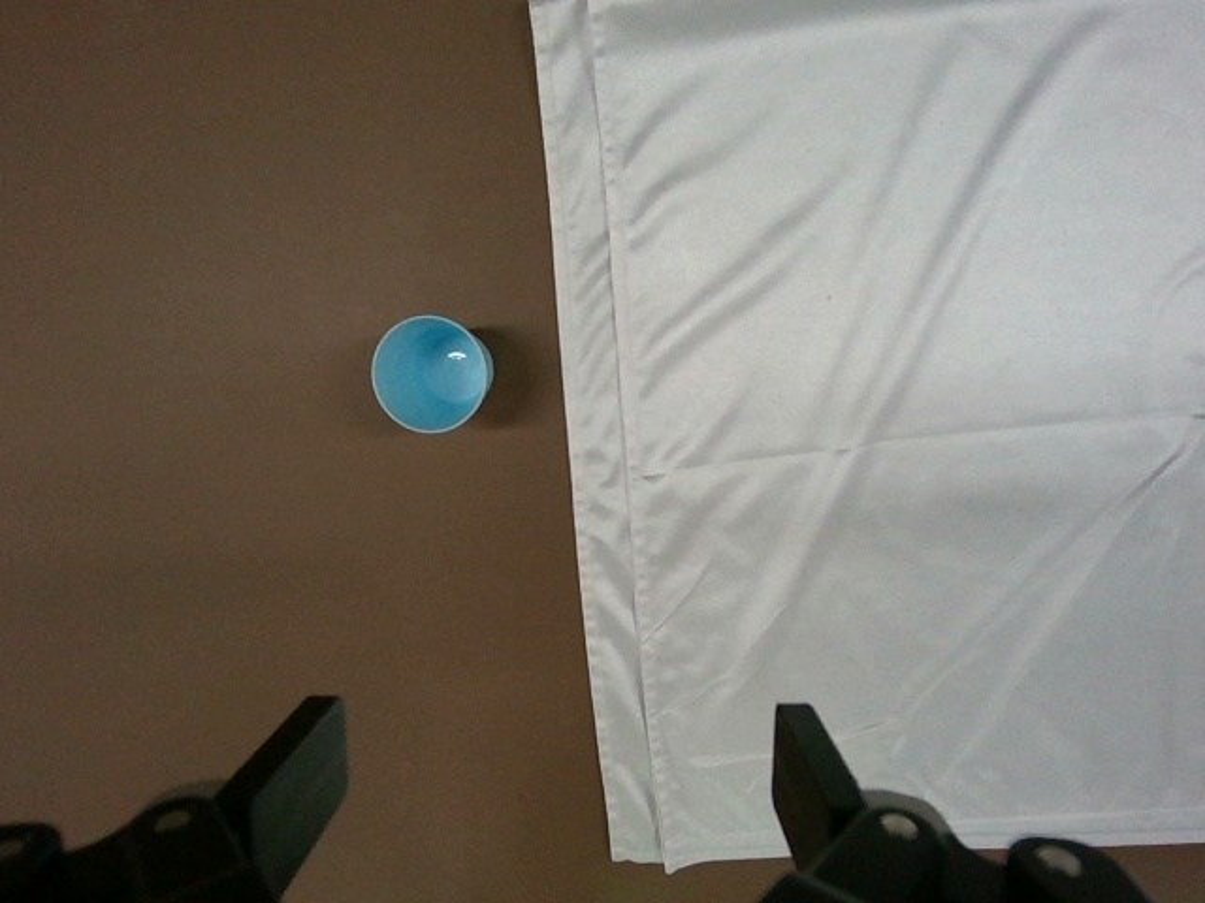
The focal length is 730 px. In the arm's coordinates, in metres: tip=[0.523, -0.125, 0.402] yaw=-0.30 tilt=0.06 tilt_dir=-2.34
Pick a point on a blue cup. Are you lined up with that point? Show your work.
Blue cup: pixel (433, 371)
Going straight down, the gripper lands at: (609, 466)
Offset right in the picture ≈ -0.131 m
Offset up in the picture ≈ 0.077 m
Picture right, in the arm's axes = (cos(yaw), sin(yaw)) = (cos(-0.30), sin(-0.30)) = (0.955, -0.296)
Picture up, in the arm's axes = (-sin(yaw), cos(yaw)) = (0.296, 0.955)
Move = offset right · picture right + offset up · picture up = -0.131 · (0.955, -0.296) + 0.077 · (0.296, 0.955) = (-0.102, 0.112) m
Goal = tip + move = (0.523, -0.125) + (-0.102, 0.112) = (0.421, -0.013) m
Distance to move = √((-0.102)² + 0.112²) = 0.151 m
Lined up (within 0.02 m)? 0.151 ≥ 0.02, so no
